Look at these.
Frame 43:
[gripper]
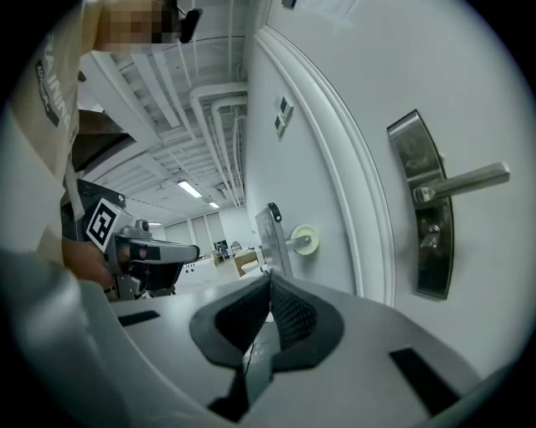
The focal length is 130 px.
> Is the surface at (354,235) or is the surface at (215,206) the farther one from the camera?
the surface at (215,206)
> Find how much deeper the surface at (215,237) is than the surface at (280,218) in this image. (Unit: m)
~3.58 m
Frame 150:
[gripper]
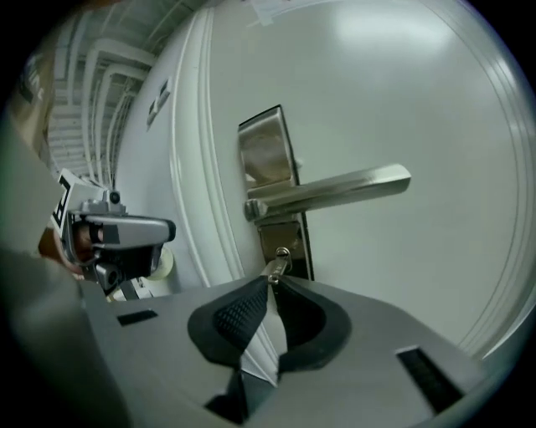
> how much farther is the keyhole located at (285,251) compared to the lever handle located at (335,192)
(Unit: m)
~0.09 m
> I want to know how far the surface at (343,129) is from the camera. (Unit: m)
~0.12 m
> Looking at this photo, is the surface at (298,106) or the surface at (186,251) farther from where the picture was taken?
the surface at (186,251)
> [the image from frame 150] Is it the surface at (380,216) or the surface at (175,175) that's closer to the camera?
the surface at (380,216)
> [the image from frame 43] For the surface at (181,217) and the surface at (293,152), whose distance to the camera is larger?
the surface at (181,217)
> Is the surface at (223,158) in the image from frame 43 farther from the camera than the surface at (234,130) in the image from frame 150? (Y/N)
Y
